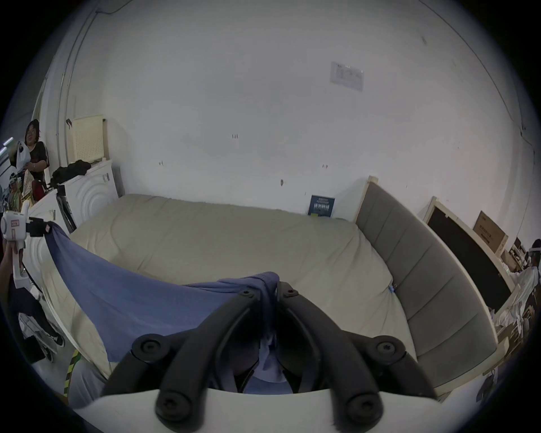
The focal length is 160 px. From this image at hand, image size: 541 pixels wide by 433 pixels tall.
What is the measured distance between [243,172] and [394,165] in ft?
3.636

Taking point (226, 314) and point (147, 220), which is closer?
point (226, 314)

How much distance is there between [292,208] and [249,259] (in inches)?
23.76

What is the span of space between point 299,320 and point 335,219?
3.617 feet

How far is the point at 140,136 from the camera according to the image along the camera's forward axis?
0.934m

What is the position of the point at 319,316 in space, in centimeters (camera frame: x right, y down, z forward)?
(2.4, 4.9, 6.6)

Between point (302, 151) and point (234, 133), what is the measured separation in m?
0.455

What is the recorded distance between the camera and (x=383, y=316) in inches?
16.44

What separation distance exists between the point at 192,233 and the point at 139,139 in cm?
102.7

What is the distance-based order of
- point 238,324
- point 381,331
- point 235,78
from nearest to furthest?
point 238,324 < point 381,331 < point 235,78

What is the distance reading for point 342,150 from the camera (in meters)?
0.924

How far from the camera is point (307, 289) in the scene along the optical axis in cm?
55.3

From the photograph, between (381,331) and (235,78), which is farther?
(235,78)

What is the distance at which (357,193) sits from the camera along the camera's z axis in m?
1.059

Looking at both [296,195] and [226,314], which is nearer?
[226,314]

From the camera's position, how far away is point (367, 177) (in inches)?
38.95

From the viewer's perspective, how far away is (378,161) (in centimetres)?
92.5

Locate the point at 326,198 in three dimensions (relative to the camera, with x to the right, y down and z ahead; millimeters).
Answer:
(401, -131, 1103)

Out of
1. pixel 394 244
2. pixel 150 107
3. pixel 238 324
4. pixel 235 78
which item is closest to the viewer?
pixel 238 324

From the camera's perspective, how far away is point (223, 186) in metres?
1.115

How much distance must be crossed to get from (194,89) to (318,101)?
2.695 ft

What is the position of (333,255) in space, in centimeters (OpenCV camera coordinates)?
(30.3, 18.5, 72.0)

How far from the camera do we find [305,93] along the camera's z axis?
77.2 cm
